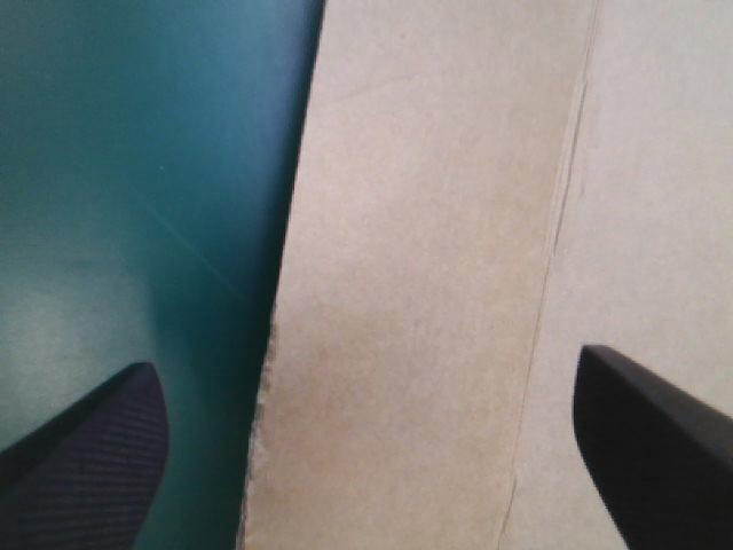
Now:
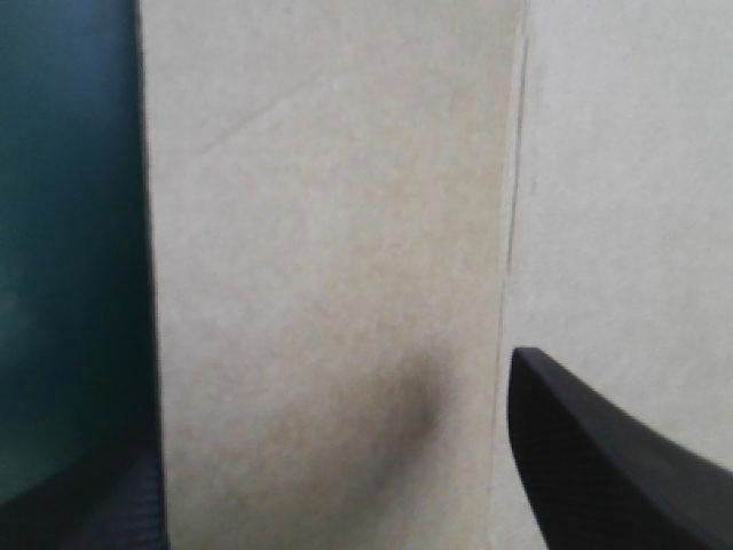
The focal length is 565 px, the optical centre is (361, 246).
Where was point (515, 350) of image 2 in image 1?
on the gripper
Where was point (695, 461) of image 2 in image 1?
on the gripper
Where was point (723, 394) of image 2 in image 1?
out of view
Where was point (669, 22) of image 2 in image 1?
out of view
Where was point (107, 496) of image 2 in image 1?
on the gripper
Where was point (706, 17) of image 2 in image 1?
out of view
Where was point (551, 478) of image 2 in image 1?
on the gripper
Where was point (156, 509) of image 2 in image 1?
on the gripper
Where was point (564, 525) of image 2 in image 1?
on the gripper
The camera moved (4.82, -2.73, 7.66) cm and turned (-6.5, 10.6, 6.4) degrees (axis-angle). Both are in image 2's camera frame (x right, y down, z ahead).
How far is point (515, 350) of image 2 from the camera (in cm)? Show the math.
Match in image 1: it moves with the camera, so can't triangulate
Depth ≈ 11.6 cm
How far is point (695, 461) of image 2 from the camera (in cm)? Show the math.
Match in image 1: it moves with the camera, so can't triangulate
Depth ≈ 7.5 cm
